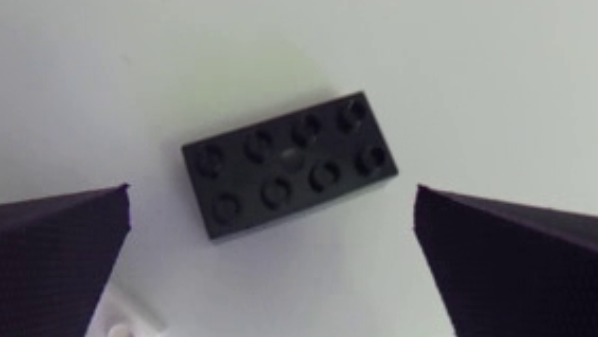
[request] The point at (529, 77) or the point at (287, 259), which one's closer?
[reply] The point at (287, 259)
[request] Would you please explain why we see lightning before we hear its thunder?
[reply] We see lightning first because light travels much faster than sound.
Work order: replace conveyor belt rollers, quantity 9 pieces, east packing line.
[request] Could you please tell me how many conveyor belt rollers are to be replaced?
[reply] 9 pieces
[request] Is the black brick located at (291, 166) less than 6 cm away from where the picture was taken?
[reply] Nope
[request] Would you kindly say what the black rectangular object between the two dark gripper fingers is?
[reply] It is a toy building brick.
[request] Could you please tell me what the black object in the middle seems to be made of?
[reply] It seems to be made of plastic.
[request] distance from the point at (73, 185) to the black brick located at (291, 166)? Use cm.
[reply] 7.8 cm
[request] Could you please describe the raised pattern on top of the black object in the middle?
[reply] It has round, hollow studs arranged in two rows of four.
